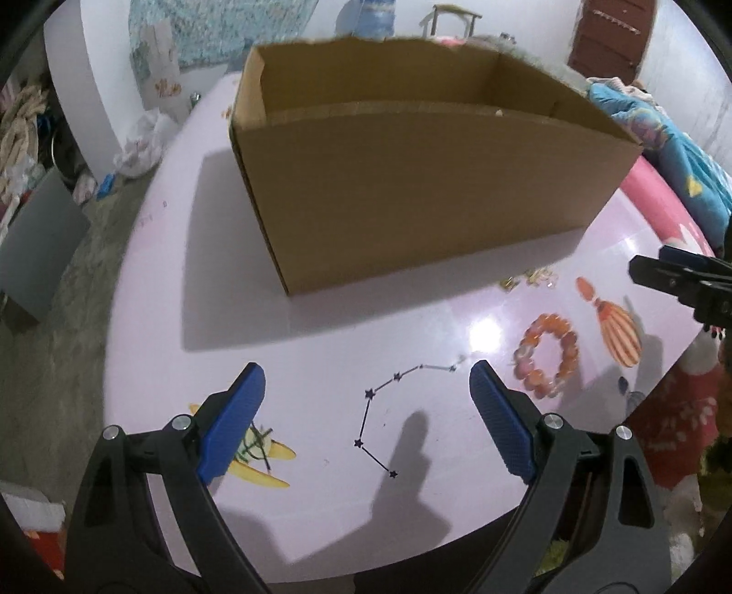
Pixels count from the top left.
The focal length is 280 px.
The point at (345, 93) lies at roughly 0.247 m from the camera.
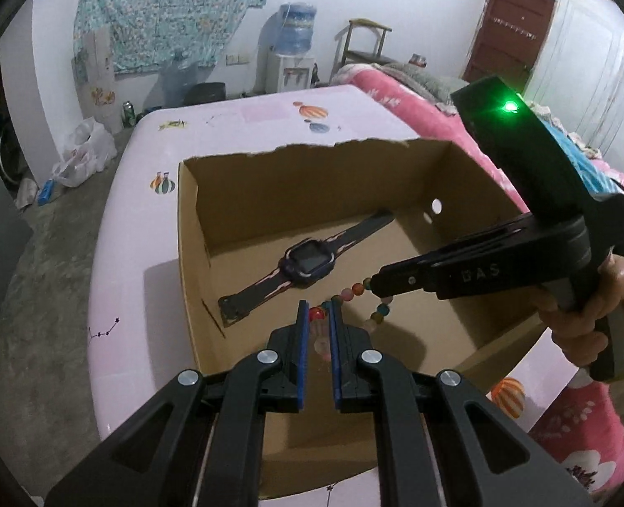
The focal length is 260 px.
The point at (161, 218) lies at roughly 0.272 m from the camera.
